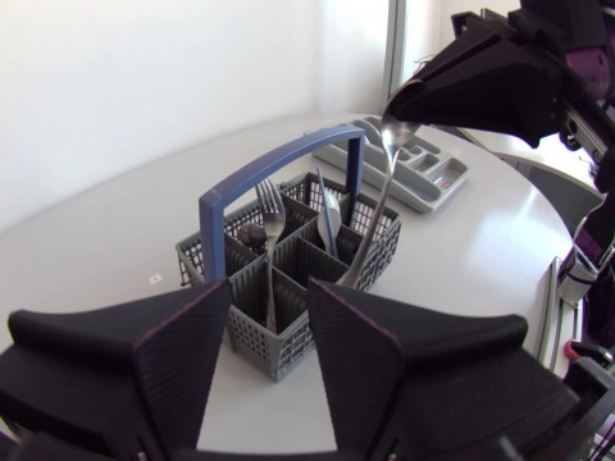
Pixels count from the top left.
Of the surface at x=144, y=60 and the surface at x=291, y=202, the shallower in depth is the surface at x=291, y=202.
From where the picture was taken, the surface at x=475, y=100 is about 4.1 in away.
The distance between the lens and the surface at x=141, y=63 is 20.1 in.
The camera sees the surface at x=59, y=277 at a depth of 13.6 in.
In camera coordinates, the surface at x=294, y=255 has a depth of 12.2 in.
The camera sees the surface at x=236, y=291 at a depth of 10.2 in.
